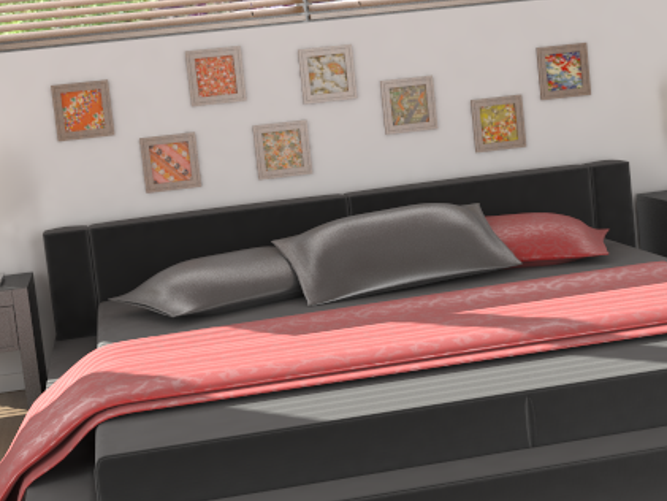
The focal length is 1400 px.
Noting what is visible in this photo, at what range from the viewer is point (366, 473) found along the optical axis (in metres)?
2.98

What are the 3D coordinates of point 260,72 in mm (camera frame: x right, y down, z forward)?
(-265, -652, 5140)

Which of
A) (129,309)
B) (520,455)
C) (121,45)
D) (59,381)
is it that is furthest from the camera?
(121,45)

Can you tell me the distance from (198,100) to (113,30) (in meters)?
0.48

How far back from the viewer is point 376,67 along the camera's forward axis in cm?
520

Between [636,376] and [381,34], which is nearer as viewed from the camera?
[636,376]

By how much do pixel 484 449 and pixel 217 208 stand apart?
7.30ft

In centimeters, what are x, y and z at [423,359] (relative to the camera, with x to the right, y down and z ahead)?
(21, 26, 333)

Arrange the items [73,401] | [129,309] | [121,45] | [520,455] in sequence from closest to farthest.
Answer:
[520,455] → [73,401] → [129,309] → [121,45]

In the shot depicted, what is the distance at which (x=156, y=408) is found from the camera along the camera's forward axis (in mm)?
3188

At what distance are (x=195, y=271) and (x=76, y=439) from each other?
1.34 meters

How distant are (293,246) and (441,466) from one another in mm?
1764

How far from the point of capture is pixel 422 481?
9.46 feet

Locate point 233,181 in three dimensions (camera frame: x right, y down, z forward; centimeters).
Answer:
(-36, -25, 517)

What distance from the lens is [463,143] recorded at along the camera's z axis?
5290 mm

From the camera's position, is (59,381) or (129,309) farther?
(129,309)

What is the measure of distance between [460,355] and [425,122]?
2.04m

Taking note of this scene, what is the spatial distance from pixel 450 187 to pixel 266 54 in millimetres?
829

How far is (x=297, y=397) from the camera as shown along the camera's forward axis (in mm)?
3209

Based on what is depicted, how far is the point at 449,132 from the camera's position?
17.3 ft

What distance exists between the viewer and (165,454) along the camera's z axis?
9.55 ft

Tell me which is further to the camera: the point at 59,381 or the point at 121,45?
the point at 121,45

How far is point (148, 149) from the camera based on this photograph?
510 cm
